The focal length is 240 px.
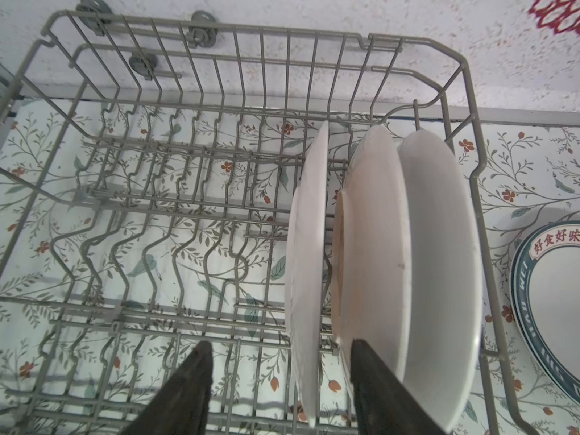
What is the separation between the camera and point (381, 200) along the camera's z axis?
0.111 metres

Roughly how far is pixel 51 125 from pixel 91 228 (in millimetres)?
167

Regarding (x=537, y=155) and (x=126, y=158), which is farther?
(x=537, y=155)

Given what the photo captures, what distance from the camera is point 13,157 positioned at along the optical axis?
0.986 ft

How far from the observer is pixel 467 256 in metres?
0.095

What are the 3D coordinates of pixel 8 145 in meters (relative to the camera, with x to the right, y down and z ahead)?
(-0.366, -0.088, 0.306)

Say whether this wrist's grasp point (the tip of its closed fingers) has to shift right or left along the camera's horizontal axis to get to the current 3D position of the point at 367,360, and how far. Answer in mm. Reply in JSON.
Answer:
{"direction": "right", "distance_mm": 28}

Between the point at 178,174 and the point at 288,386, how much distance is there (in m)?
0.251

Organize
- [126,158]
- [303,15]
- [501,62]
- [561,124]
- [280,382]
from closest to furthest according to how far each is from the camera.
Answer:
[280,382], [303,15], [126,158], [501,62], [561,124]

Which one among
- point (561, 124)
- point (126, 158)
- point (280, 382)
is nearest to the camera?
point (280, 382)

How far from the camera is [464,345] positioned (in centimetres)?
9.3

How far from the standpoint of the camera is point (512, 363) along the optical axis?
24.7 cm

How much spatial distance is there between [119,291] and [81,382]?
8.0 cm

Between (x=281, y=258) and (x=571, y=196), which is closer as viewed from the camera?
(x=281, y=258)

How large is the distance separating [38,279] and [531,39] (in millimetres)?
619

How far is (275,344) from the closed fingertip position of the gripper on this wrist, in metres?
0.154

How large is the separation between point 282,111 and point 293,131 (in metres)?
0.035

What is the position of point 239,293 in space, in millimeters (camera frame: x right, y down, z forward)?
(-54, 74, 253)

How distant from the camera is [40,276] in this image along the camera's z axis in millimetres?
257

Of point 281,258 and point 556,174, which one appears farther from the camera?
point 556,174

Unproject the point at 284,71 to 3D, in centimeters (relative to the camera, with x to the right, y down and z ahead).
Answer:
(-0.8, -18.0, 31.9)

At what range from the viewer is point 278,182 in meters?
0.296

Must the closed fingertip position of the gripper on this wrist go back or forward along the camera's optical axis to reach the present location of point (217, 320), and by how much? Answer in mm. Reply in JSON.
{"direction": "forward", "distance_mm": 145}

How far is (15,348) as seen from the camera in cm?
23.4

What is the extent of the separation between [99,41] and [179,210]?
0.219m

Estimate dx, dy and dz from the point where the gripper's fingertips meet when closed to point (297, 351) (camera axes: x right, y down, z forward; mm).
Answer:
(6, 5, 14)

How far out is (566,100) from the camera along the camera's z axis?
36.8 centimetres
